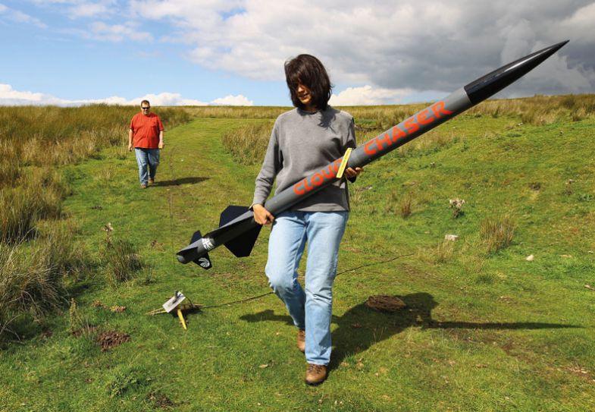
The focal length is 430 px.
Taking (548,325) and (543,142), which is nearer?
(548,325)

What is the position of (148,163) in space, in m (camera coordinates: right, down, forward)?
(-3.81, -1.08, 10.91)

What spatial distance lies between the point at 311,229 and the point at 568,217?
20.0ft

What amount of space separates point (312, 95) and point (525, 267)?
477 cm

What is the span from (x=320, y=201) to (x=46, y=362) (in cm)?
272

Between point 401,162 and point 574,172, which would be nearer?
point 574,172

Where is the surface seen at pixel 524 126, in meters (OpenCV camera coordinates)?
(6.89, -2.42, 13.02)

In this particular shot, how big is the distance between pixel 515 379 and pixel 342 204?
1.99 meters

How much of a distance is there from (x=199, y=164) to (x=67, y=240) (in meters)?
8.00

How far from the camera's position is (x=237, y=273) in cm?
602

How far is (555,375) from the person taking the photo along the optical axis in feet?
11.6

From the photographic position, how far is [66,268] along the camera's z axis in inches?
214

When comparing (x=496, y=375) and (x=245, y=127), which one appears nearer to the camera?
(x=496, y=375)

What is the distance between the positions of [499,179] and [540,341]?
19.4 feet

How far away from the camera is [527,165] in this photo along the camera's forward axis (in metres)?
9.43

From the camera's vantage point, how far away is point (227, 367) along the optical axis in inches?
144

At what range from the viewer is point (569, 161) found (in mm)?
8992

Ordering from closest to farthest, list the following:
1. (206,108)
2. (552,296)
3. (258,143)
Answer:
(552,296)
(258,143)
(206,108)

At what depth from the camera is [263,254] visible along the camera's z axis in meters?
6.86

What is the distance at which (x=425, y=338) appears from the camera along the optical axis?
13.6 feet

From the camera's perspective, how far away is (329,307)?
11.0ft

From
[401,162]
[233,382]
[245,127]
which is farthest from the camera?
[245,127]

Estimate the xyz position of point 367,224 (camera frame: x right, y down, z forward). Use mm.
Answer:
(1445, 377, 8867)
